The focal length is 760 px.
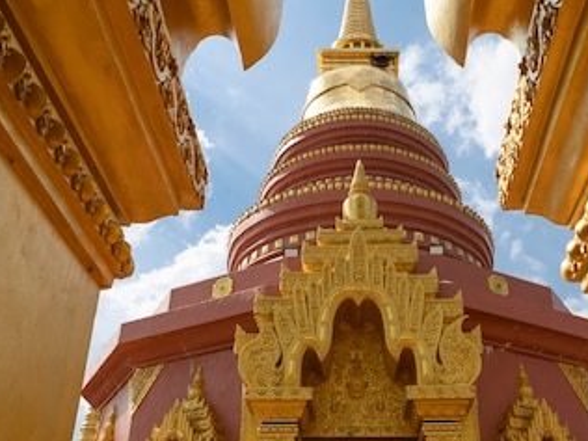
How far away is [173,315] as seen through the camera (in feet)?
35.6

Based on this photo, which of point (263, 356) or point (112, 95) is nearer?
point (112, 95)

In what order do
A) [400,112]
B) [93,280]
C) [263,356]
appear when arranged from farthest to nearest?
1. [400,112]
2. [263,356]
3. [93,280]

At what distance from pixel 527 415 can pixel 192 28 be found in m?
7.92

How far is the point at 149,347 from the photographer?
11.2m

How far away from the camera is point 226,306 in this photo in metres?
10.5

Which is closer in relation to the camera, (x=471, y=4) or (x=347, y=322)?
(x=471, y=4)

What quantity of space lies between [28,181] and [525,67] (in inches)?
69.7

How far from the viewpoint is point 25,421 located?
221 cm

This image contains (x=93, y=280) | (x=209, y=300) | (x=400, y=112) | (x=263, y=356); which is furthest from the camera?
(x=400, y=112)

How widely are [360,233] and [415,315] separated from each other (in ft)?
4.33

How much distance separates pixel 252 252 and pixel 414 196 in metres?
3.09

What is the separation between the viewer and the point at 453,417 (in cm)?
787

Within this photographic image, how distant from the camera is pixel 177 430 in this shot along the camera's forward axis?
9.90 metres

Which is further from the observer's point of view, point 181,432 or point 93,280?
point 181,432

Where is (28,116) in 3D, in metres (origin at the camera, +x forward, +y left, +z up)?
(2.17, 0.73, 0.29)

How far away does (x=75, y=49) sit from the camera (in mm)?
2257

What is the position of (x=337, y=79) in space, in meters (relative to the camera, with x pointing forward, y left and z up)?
(18.89, -1.11, 3.52)

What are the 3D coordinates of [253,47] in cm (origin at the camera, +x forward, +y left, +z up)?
(354, 18, 80)

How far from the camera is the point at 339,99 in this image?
59.1 feet

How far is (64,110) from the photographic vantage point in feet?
7.87

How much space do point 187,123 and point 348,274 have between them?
6.45 m

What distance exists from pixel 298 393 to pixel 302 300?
4.20ft
